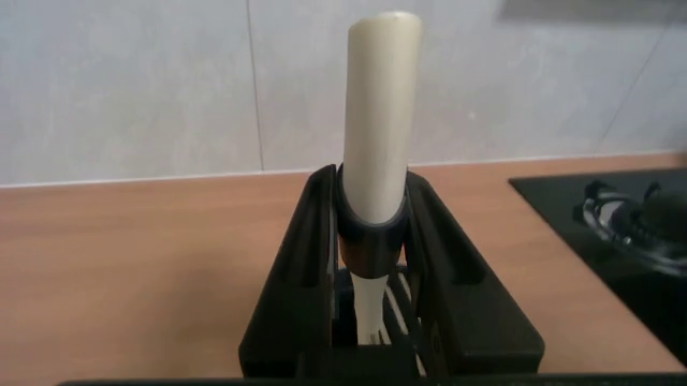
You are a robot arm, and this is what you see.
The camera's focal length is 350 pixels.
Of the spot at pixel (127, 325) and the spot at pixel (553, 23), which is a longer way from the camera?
The spot at pixel (553, 23) is the farther one.
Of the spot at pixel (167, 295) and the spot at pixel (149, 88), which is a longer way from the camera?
The spot at pixel (149, 88) is the farther one.
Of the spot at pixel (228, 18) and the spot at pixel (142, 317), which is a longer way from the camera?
The spot at pixel (228, 18) is the farther one.
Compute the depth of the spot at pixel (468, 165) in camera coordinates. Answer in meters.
I'd say 0.790 metres.
